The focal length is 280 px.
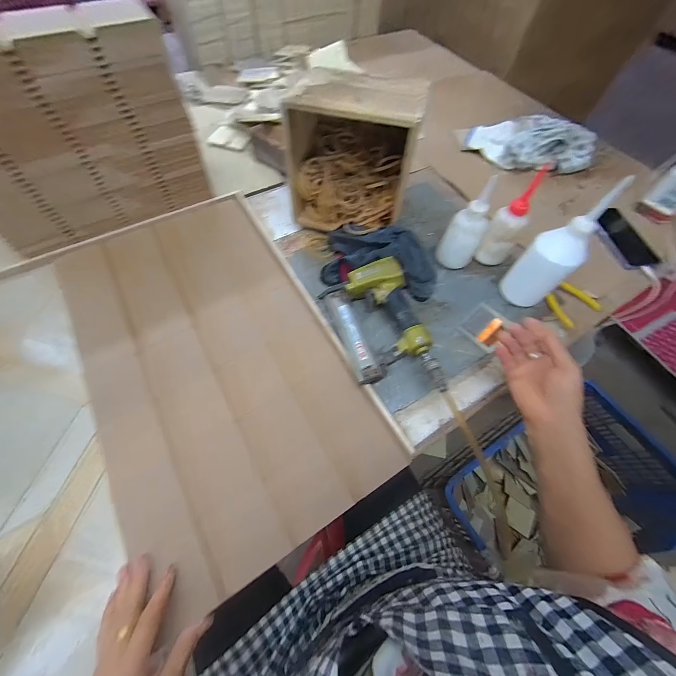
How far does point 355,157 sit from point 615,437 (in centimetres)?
107.7

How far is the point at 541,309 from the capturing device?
0.504m

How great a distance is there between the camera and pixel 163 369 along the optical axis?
422 mm

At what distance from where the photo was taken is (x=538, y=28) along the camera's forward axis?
1.334 m

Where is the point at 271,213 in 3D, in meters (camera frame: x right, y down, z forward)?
(-0.141, -0.264, 0.600)

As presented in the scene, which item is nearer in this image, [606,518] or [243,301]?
[606,518]

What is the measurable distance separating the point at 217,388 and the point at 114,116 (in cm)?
42.8

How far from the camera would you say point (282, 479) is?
36.7 cm

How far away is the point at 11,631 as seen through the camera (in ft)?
0.950

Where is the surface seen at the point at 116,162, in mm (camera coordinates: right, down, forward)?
(-360, -286, 461)

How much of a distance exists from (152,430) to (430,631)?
0.377m

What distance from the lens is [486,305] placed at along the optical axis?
1.600 feet

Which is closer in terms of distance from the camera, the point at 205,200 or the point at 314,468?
the point at 314,468

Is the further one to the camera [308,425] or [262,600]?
[262,600]

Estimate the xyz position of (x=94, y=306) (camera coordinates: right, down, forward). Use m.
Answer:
(-0.404, -0.053, 0.470)

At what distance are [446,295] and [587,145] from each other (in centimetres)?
55.8

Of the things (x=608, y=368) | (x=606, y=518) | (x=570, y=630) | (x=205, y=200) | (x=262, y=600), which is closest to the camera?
(x=570, y=630)

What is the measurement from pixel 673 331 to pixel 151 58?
1731mm

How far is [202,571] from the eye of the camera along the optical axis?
0.318 meters

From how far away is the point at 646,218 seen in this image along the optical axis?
63.1cm

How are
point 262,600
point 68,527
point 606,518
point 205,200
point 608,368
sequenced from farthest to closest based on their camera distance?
point 608,368 > point 205,200 > point 262,600 > point 68,527 > point 606,518

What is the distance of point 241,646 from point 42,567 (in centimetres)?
24.6

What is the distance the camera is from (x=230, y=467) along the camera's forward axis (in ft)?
1.220
